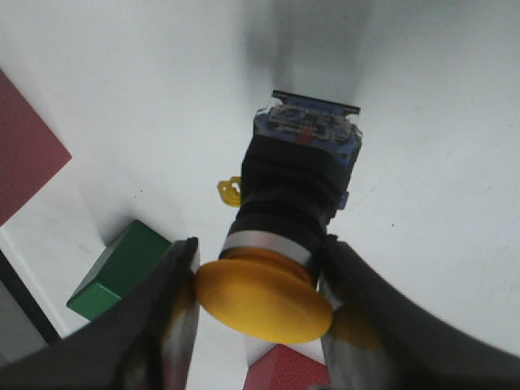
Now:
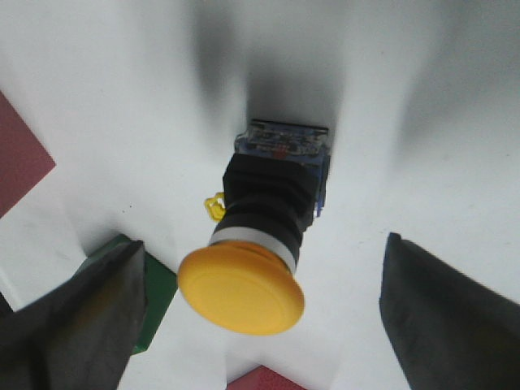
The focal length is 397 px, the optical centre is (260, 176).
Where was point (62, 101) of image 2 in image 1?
[72, 94]
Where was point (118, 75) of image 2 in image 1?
[120, 64]
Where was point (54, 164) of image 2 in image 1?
[70, 156]
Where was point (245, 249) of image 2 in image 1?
moved
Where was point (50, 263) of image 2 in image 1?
[73, 256]
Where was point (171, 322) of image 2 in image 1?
hidden
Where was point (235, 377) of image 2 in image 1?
[255, 358]
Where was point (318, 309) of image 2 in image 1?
hidden
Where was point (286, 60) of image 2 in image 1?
[269, 32]
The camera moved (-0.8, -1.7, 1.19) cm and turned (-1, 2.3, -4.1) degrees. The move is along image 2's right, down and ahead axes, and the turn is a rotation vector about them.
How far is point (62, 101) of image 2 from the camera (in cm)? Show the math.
In image 1: (72, 94)
Lens distortion: small
Without the rotation = (72, 94) rotated by (1, -2.3, 4.1) degrees = (58, 71)
Shift in y = 71 - 101 = -30 px
Pixels from centre = 71 - 176 = -105 px
Depth = (focal length · move down - pixels from centre · move ahead) / shift = (397 · (-1.7) - (-105) · 1.19) / (-30) = (-674.9 - (-124.95)) / (-30) = -549.95 / (-30) = 18.3 cm
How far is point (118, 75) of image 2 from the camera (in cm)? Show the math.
In image 1: (120, 64)
Lens distortion: small
Without the rotation = (120, 64) rotated by (1, -2.3, 4.1) degrees = (110, 44)
Shift in y = 44 - 75 = -31 px
Pixels from centre = 44 - 176 = -132 px
Depth = (focal length · move down - pixels from centre · move ahead) / shift = (397 · (-1.7) - (-132) · 1.19) / (-31) = (-674.9 - (-157.08)) / (-31) = -517.82 / (-31) = 16.7 cm
